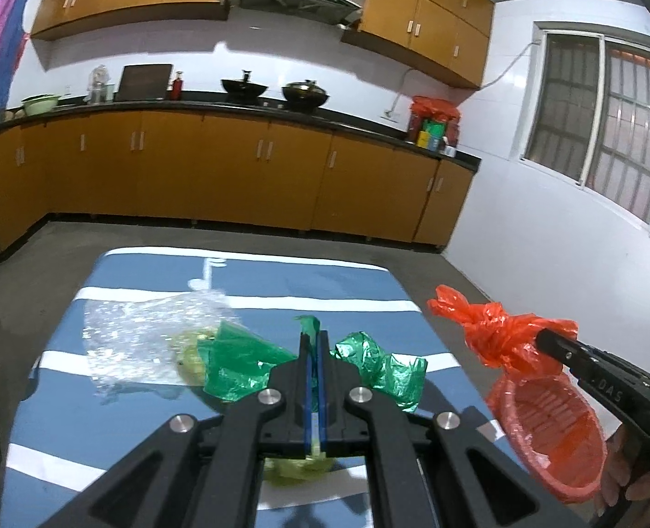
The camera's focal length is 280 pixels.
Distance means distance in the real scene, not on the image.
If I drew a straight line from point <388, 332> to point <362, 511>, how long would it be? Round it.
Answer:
26cm.
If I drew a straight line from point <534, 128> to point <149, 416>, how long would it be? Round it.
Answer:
237cm.
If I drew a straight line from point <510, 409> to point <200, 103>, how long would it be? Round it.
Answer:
173cm.
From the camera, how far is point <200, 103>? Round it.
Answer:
127cm.
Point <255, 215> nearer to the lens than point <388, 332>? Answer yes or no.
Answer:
No.
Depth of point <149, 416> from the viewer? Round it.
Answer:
20cm.
